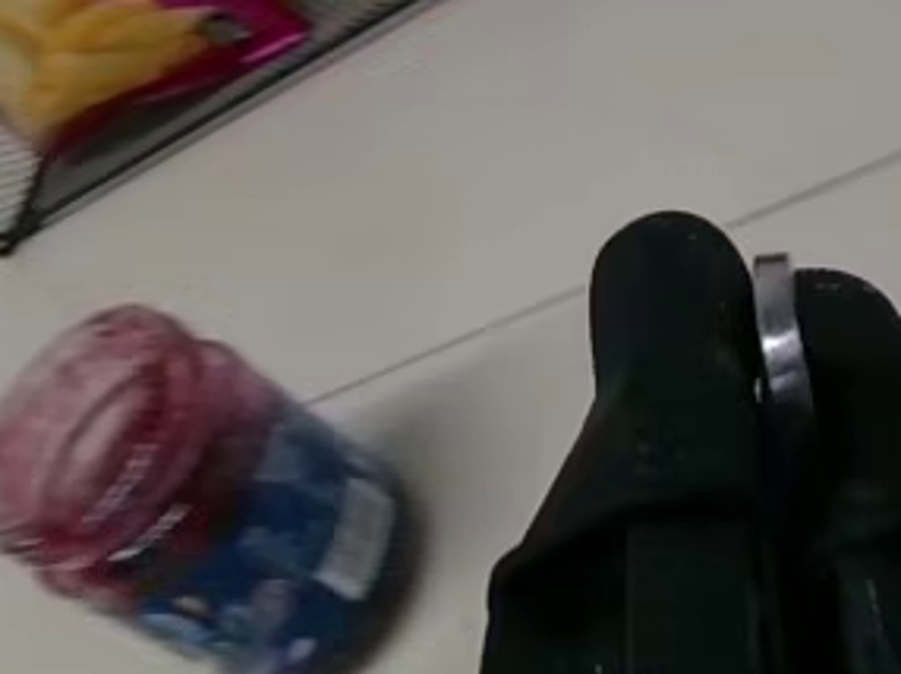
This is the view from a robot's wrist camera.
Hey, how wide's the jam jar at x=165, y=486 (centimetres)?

5.5

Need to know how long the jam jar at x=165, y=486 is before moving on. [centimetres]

9.3

